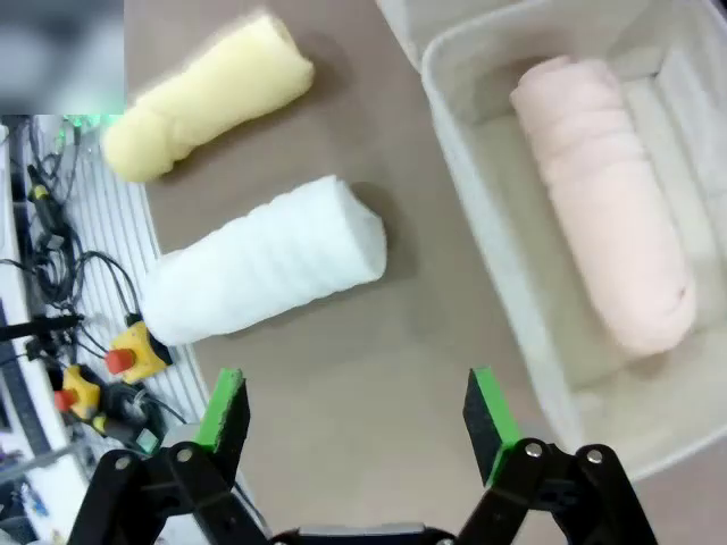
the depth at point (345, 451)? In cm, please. The camera is 36.8 cm from point (345, 451).
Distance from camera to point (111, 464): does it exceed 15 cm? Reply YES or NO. NO
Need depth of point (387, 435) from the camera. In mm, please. Its depth is about 355 mm.
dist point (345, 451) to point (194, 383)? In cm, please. 33.3 cm
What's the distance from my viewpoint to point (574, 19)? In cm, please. I'd estimate 20.3 cm.
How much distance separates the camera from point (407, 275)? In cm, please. Approximately 34.2 cm.
